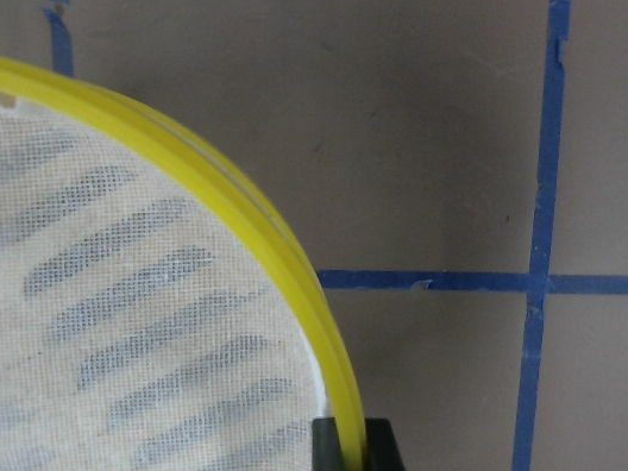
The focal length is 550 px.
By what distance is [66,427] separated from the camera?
0.560ft

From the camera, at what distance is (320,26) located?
10.53 inches

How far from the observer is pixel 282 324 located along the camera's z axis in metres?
0.16

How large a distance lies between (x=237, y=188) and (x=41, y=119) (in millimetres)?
62

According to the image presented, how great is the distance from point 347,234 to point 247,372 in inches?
5.07

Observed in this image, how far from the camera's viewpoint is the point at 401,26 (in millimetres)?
267

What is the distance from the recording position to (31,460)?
6.74 inches

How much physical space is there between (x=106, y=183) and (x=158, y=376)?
60 millimetres

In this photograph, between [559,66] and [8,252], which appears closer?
[8,252]

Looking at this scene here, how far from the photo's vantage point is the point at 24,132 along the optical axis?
0.15 metres

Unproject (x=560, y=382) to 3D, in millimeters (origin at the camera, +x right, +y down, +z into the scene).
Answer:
(131, 78, 291)

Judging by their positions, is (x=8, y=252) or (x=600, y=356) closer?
(x=8, y=252)

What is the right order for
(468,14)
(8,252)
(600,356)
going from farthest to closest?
(600,356), (468,14), (8,252)

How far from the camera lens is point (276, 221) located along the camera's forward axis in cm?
13.7

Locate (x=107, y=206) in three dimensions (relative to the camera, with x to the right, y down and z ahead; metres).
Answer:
(-0.059, -0.008, 0.157)

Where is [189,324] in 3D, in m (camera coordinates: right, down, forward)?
(-0.037, 0.027, 0.165)

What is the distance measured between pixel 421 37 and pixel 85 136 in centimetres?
17.7

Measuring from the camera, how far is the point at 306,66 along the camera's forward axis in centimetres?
27.0

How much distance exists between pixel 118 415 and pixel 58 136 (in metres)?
0.09

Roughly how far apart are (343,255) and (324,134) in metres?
0.06

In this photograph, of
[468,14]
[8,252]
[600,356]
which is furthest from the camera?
[600,356]

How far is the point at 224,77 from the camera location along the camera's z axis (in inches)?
10.71
